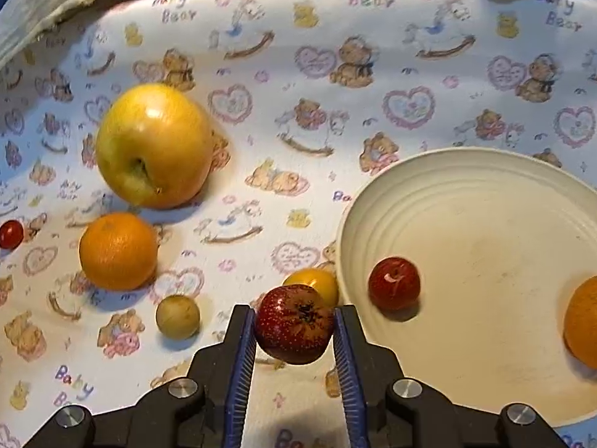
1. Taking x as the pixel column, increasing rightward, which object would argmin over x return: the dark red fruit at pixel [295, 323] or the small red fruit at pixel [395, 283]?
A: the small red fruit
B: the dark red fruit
B
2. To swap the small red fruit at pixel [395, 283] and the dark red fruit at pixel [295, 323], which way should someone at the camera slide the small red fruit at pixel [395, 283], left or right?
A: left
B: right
A
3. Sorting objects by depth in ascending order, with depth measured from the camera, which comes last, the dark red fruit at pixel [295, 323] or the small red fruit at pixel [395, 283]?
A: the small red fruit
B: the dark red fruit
A
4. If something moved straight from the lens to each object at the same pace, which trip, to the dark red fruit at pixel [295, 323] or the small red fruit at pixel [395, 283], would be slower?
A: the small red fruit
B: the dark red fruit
A
